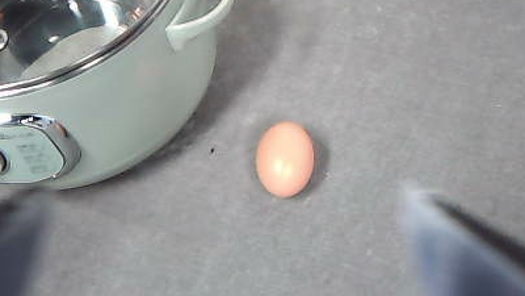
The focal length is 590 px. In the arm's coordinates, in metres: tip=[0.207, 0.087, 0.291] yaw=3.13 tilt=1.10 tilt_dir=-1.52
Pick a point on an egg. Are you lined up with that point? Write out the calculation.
Egg: pixel (286, 159)
Spot straight below the gripper: below the image
Gap right in the image ≈ 0.008 m
Gap up in the image ≈ 0.168 m
Image right, in the arm's axes = (cos(yaw), sin(yaw)) = (cos(3.13), sin(3.13)) = (-1.000, 0.012)
Image up, in the arm's axes = (-sin(yaw), cos(yaw)) = (-0.012, -1.000)
Move = gap right × image right + gap up × image up = 0.008 × (-1.000, 0.012) + 0.168 × (-0.012, -1.000) = (-0.010, -0.168) m
New position = tip + move = (0.207, 0.087) + (-0.010, -0.168) = (0.197, -0.081) m
Distance to move = √((-0.010)² + (-0.168)²) = 0.168 m
Lined up (within 0.02 m)? 0.168 ≥ 0.02, so no
